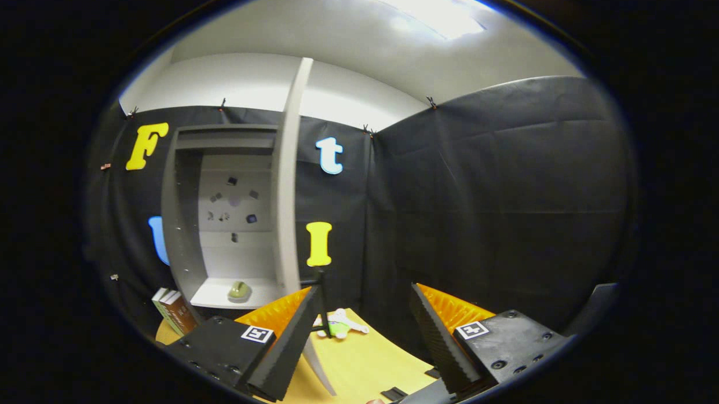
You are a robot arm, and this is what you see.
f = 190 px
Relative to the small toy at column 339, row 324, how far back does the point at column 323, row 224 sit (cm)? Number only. 49.6
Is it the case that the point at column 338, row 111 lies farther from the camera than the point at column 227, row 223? yes
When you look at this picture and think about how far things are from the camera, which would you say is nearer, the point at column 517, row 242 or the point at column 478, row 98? point at column 517, row 242
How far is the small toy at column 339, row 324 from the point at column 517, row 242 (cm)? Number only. 81.5
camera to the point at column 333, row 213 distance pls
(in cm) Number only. 120.7
